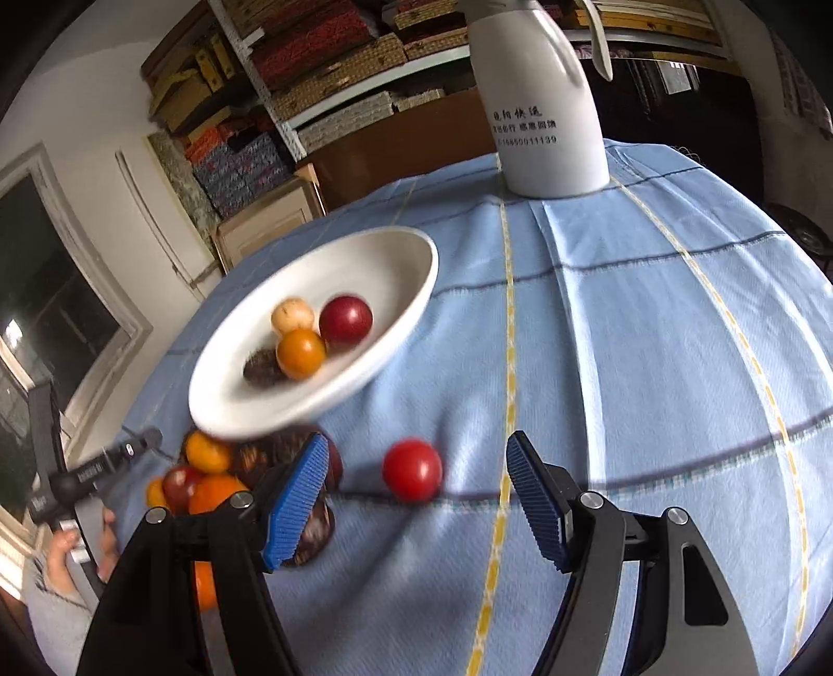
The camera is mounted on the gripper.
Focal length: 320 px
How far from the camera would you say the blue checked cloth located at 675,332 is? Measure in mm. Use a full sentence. From the lens, the blue checked cloth located at 675,332 is about 145 mm away.
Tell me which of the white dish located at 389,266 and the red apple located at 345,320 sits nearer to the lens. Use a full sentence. Of the white dish located at 389,266 and the red apple located at 345,320, the lower depth value goes to the red apple.
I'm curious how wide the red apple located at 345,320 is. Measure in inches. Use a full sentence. The span of the red apple located at 345,320 from edge to edge is 1.5 in.
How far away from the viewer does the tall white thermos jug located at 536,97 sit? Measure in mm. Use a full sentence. In camera coordinates, the tall white thermos jug located at 536,97 has a depth of 235 mm.
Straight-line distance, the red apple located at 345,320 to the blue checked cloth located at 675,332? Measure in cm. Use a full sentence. Measured point to point, the red apple located at 345,320 and the blue checked cloth located at 675,332 are 21.3 cm apart.
